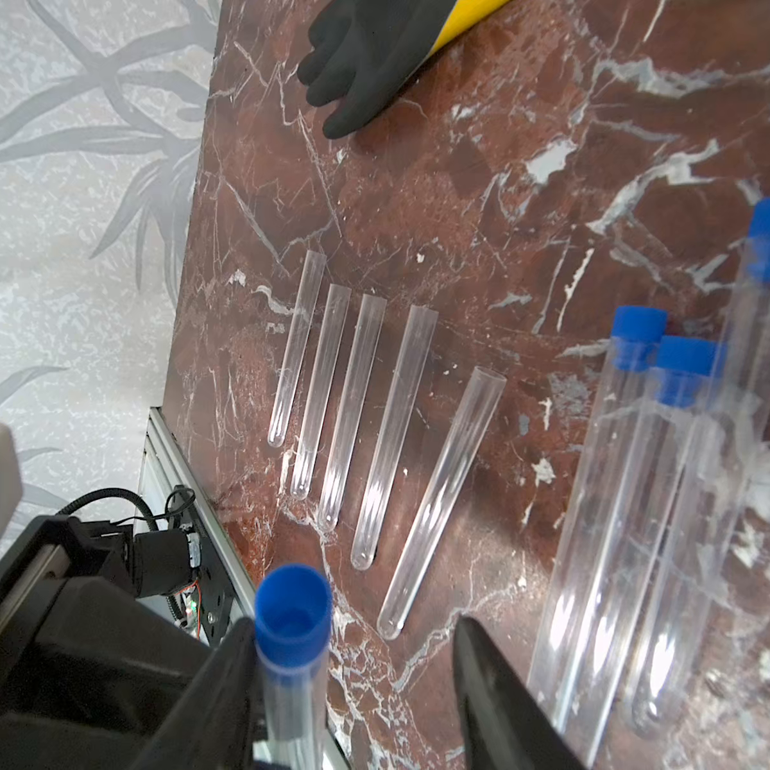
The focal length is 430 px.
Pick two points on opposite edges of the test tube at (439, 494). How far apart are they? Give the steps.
Actual size ≈ 15.4 cm
Endpoints: (380, 633), (492, 371)
Size in the image = √((492 - 380)² + (633 - 371)²) = 285 px
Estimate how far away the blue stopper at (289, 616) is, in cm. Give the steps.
Actual size ≈ 1.5 cm
Endpoints: (255, 616), (331, 616)
Size in the image = 331 - 255 = 76 px
Distance = focal length · actual size / size in the image = 430 · 1.5 / 76 = 8.5 cm
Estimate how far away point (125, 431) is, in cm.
71.6
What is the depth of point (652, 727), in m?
0.146
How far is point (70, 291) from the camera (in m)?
0.616
